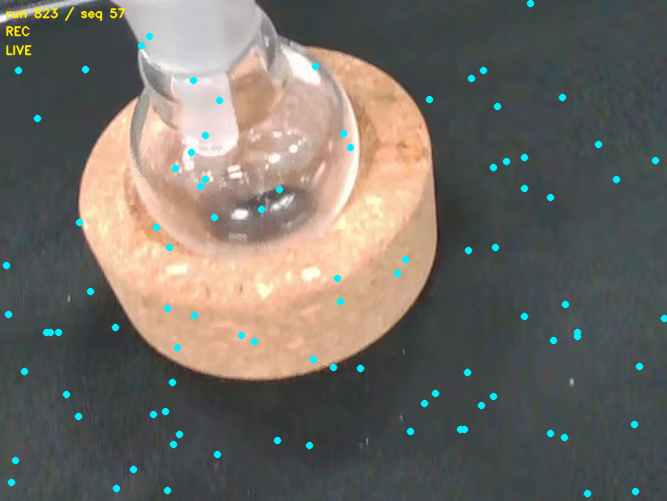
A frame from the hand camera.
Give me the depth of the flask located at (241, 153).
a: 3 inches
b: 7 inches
b
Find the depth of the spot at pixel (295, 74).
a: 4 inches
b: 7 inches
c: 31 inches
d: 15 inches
b
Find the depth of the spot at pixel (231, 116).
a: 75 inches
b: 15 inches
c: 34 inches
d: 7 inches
d
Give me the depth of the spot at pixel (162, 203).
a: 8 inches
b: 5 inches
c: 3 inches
a
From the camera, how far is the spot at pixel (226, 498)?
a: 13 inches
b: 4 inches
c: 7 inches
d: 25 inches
c
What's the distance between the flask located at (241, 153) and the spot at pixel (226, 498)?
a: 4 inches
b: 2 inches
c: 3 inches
c
